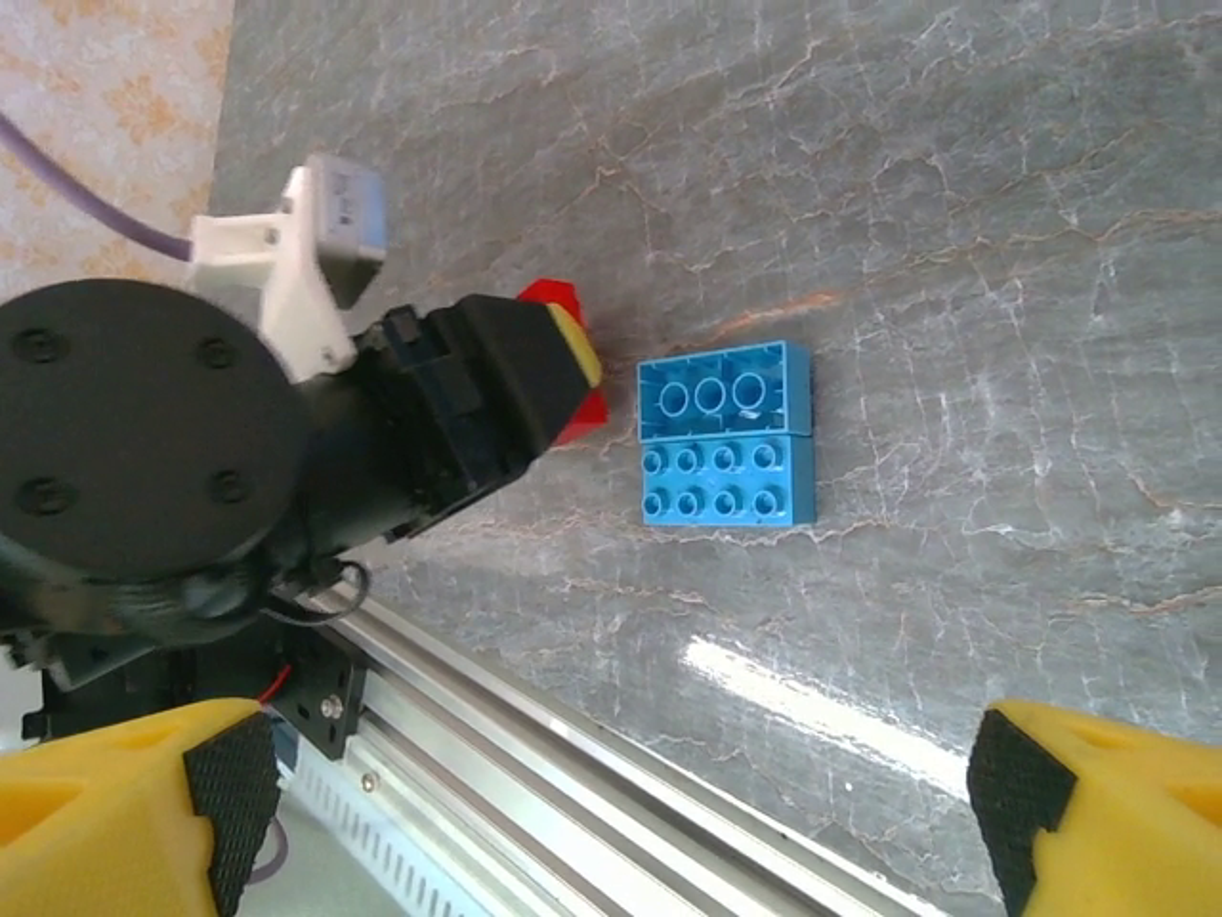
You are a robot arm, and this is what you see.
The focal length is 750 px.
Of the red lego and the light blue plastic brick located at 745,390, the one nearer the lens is the light blue plastic brick.
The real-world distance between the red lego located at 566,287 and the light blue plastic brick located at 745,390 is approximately 4 inches.
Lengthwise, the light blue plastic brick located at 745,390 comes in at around 3 inches.
